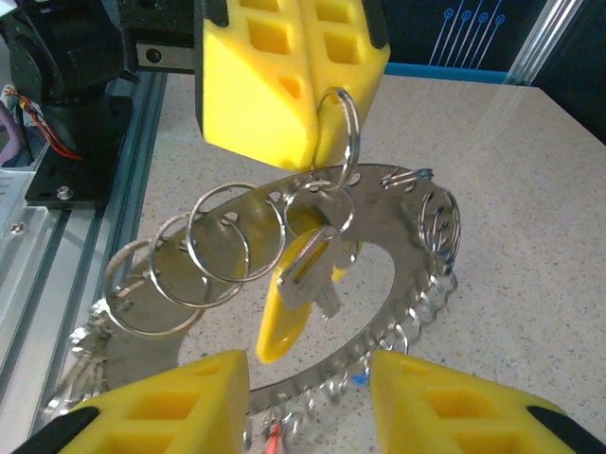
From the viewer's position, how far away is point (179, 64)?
150mm

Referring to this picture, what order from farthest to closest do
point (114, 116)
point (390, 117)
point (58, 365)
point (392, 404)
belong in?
1. point (390, 117)
2. point (114, 116)
3. point (58, 365)
4. point (392, 404)

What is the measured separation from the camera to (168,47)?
0.144m

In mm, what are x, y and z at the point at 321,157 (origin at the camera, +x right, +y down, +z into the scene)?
(4, -18, 93)

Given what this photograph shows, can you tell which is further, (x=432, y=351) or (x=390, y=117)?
(x=390, y=117)

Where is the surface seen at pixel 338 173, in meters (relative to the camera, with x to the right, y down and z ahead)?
(0.009, -0.015, 0.096)

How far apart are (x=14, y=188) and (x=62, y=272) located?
12.3cm

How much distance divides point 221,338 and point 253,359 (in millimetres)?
31

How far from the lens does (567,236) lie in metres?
0.436

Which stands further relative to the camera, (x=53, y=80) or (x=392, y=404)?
(x=53, y=80)

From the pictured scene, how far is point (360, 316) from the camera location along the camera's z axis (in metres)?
0.321

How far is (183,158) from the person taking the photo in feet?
1.410

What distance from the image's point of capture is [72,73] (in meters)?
0.315

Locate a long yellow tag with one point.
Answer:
[282,326]

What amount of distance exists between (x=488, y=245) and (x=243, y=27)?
1.280 ft

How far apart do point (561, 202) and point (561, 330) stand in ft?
0.697

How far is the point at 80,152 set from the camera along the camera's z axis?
38.3cm

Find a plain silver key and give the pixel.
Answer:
[317,265]

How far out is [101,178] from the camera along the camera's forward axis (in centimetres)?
37.4

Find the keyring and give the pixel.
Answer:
[407, 274]
